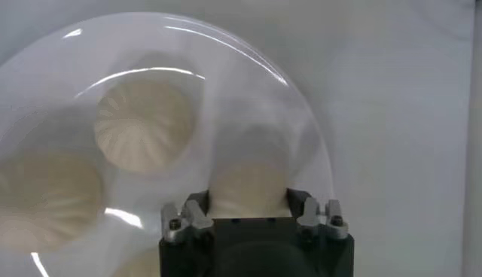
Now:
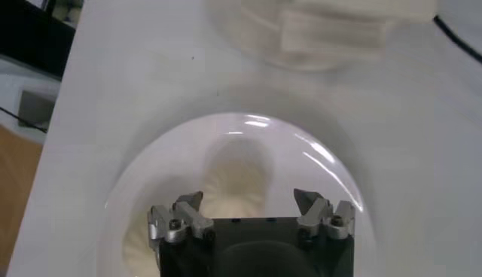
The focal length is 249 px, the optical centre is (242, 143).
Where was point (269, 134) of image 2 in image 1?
[200, 46]
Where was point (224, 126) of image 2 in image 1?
[134, 33]
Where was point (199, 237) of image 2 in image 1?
on the gripper
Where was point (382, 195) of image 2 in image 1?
[346, 128]
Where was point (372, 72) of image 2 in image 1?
out of view
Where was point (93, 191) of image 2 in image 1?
out of view
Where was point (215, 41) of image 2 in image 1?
out of view
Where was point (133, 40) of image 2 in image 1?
out of view
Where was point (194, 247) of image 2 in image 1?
on the gripper
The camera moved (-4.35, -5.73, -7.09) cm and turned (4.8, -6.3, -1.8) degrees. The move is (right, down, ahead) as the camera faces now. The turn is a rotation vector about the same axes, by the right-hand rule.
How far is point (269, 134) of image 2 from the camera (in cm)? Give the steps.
In image 1: (200, 46)
Lens distortion: small
Corrected for the turn = (200, 46) rotated by (-4.8, 6.3, 1.8) degrees = (231, 70)
Disparity in y = 70 - 134 = -64 px
Pixels from centre = 70 - 143 = -73 px
Depth = (focal length · move down - pixels from centre · move ahead) / disparity = (249 · (-5.73) - (-73) · (-7.09)) / (-64) = (-1426.77 - 517.57) / (-64) = -1944.34 / (-64) = 30.4 cm
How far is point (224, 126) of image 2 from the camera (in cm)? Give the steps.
In image 1: (134, 33)
Lens distortion: small
Corrected for the turn = (134, 33) rotated by (-4.8, 6.3, 1.8) degrees = (171, 58)
Disparity in y = 58 - 126 = -68 px
Pixels from centre = 58 - 143 = -85 px
Depth = (focal length · move down - pixels from centre · move ahead) / disparity = (249 · (-5.73) - (-85) · (-7.09)) / (-68) = (-1426.77 - 602.65) / (-68) = -2029.42 / (-68) = 29.8 cm
